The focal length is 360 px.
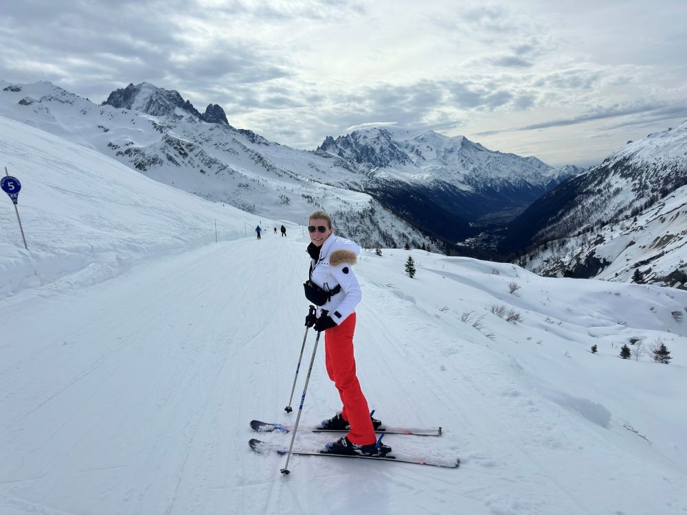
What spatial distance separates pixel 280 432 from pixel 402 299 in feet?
24.0

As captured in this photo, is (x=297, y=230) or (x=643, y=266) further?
(x=643, y=266)

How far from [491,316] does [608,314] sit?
18.7 meters

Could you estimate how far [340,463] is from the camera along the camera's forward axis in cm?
391

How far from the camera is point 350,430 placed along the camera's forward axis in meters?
3.97

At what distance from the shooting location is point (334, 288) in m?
4.04

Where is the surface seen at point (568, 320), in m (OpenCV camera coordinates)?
(14.00, 3.91, 22.56)

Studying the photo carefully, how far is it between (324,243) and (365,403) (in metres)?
1.85

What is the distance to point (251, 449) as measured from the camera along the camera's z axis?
4.02 metres

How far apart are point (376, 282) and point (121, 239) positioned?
10496 mm

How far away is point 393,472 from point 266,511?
132cm

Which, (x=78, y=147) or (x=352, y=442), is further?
(x=78, y=147)

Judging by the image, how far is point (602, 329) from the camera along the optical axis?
805 inches

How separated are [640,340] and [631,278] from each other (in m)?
66.5

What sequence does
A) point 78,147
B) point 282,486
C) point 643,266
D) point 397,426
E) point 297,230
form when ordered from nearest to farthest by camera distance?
point 282,486 < point 397,426 < point 78,147 < point 297,230 < point 643,266

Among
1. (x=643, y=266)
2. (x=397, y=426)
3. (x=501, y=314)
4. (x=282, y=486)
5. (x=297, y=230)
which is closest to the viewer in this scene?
(x=282, y=486)

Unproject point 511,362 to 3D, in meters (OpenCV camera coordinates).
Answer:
(2.97, 1.86, 6.41)

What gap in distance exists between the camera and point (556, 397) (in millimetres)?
5508

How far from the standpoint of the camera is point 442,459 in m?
3.83

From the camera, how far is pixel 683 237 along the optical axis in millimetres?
78812

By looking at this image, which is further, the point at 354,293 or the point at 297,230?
the point at 297,230

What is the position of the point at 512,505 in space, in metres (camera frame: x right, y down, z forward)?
(1.53, 2.24, 3.28)

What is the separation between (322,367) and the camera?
20.4 ft
